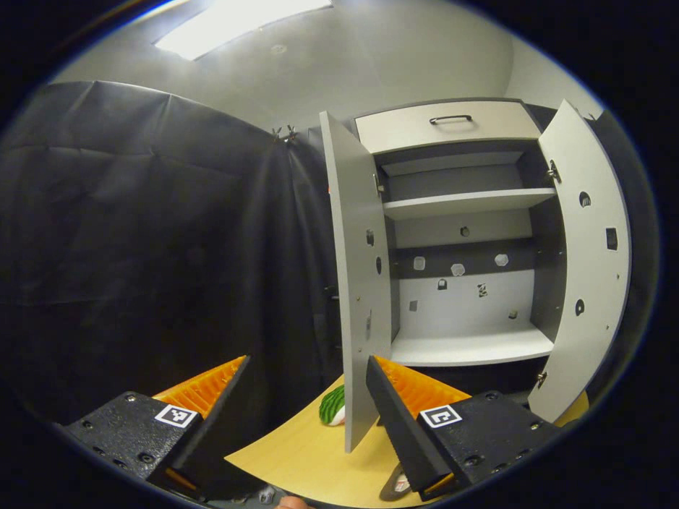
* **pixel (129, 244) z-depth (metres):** 0.433
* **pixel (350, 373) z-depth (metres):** 0.322
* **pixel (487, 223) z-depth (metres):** 0.659
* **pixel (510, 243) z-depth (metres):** 0.629
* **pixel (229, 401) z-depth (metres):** 0.081
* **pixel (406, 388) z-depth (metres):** 0.097
